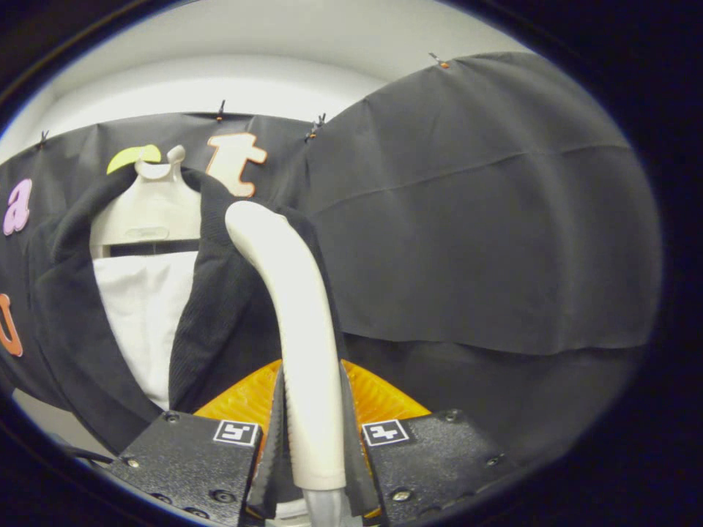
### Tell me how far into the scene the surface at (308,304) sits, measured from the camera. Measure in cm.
Its depth is about 12.0 cm.

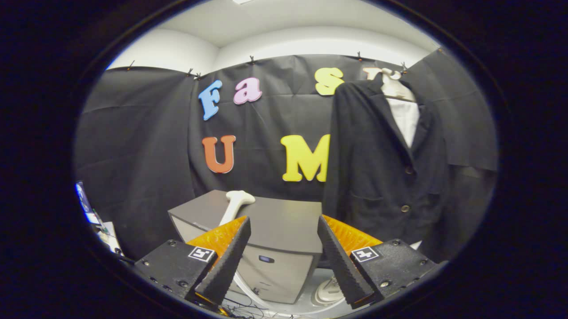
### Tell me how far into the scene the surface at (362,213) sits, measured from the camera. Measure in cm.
Its depth is about 30.3 cm.

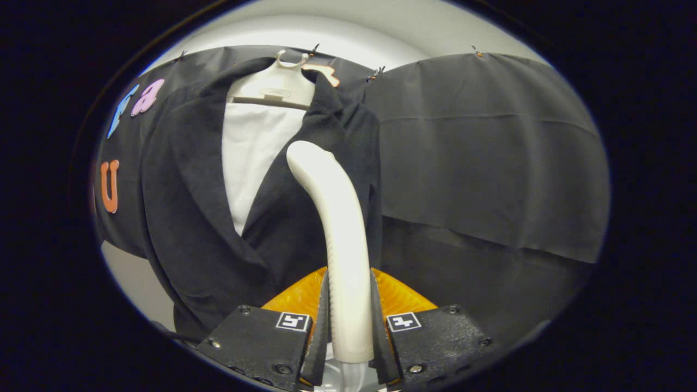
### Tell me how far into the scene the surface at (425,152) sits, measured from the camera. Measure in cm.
Its depth is about 44.7 cm.

